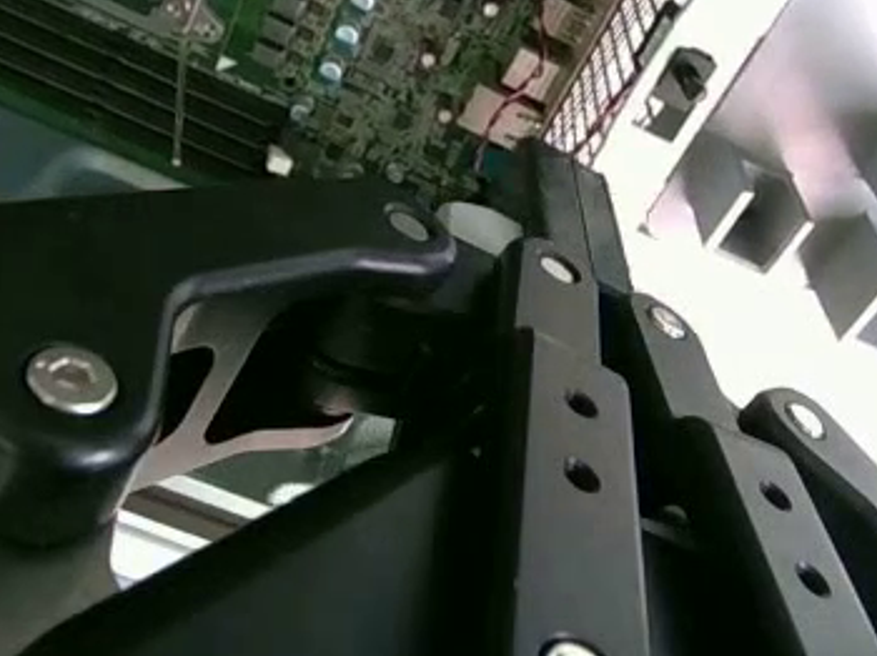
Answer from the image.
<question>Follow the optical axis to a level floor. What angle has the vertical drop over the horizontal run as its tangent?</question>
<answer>around 53 deg</answer>
